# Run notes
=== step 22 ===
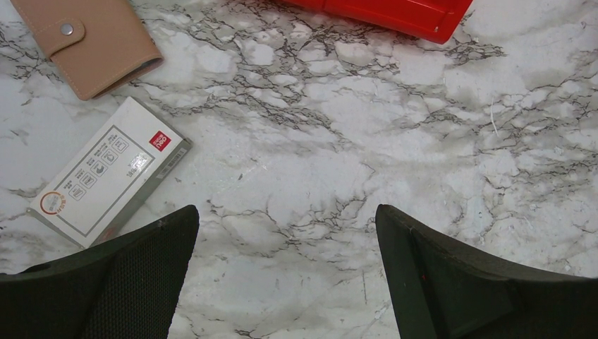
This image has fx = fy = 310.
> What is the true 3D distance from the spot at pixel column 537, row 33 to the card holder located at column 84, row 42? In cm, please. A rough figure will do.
around 44 centimetres
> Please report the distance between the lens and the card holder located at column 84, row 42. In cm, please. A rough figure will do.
around 25 centimetres
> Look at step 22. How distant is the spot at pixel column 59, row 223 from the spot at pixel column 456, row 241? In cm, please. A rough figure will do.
around 27 centimetres
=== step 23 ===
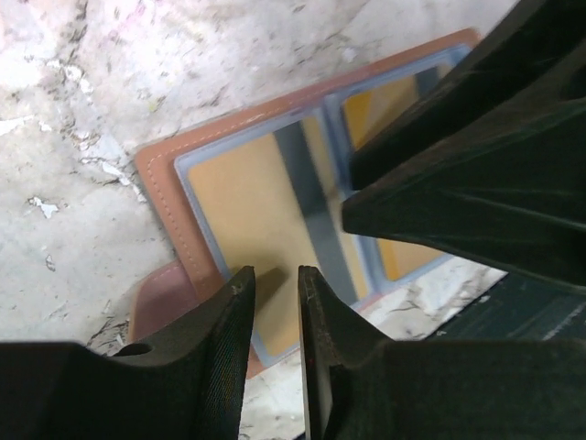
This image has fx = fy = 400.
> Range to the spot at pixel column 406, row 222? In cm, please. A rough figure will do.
around 13 centimetres
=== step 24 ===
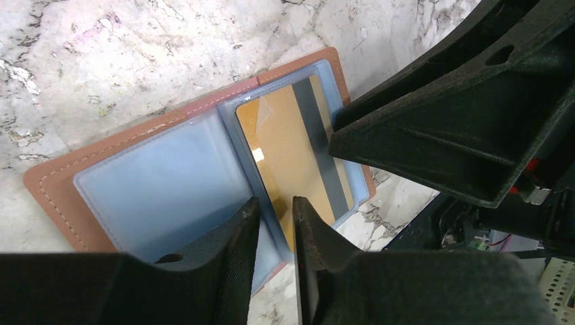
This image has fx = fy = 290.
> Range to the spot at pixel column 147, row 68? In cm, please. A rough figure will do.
around 12 centimetres
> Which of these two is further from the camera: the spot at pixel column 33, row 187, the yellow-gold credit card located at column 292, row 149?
the yellow-gold credit card located at column 292, row 149
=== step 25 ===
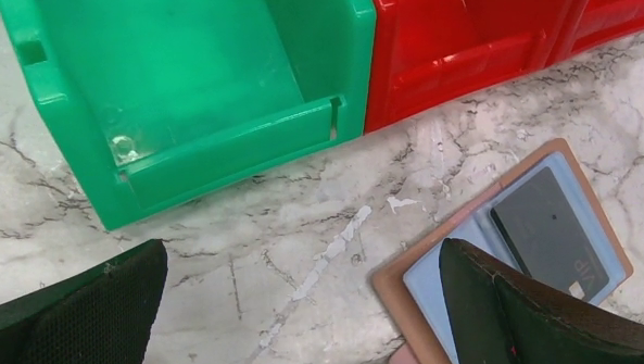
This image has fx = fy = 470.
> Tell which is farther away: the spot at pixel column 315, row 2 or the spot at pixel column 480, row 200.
the spot at pixel column 480, row 200
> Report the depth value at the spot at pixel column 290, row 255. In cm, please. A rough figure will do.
around 24 centimetres
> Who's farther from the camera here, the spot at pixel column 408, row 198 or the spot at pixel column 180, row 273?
the spot at pixel column 408, row 198
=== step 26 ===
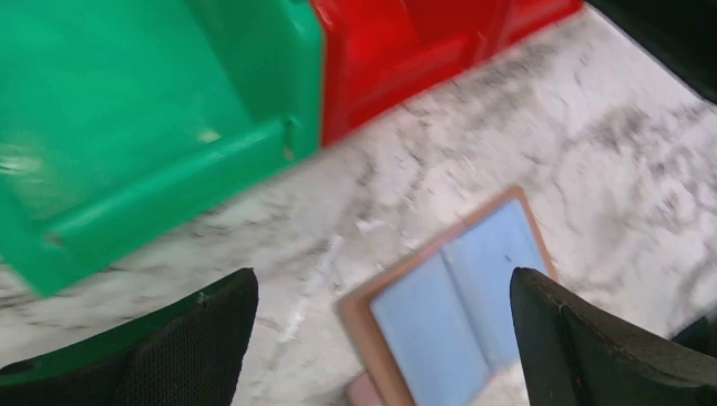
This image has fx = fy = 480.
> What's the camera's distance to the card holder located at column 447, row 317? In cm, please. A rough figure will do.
around 28 centimetres
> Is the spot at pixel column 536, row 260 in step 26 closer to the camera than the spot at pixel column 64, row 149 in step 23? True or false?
false
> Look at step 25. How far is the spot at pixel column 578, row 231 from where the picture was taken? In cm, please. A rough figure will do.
around 29 centimetres
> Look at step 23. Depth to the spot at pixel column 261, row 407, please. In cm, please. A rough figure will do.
around 18 centimetres
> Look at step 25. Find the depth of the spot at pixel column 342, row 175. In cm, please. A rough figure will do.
around 25 centimetres
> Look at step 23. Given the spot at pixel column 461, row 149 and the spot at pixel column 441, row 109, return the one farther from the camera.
the spot at pixel column 441, row 109
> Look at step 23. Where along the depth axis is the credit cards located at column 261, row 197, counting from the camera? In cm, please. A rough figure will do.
around 15 centimetres
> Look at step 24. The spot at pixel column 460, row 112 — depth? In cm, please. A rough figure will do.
around 12 centimetres
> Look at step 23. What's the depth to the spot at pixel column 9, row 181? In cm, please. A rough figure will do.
around 12 centimetres
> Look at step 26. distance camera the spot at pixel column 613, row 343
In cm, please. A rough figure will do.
around 8 centimetres
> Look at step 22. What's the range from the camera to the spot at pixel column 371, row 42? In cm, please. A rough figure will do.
around 30 centimetres
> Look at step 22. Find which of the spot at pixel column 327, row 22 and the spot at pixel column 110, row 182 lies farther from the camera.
the spot at pixel column 327, row 22
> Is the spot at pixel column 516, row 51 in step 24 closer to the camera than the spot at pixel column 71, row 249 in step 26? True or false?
true
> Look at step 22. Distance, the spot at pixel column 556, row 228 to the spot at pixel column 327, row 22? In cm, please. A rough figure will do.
around 32 centimetres
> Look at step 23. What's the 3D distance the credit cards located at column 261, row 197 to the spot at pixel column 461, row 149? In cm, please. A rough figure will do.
around 7 centimetres
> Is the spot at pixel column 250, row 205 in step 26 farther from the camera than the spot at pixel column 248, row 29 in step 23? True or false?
true
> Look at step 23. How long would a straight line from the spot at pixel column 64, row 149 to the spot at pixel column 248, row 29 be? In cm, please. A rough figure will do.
around 8 centimetres
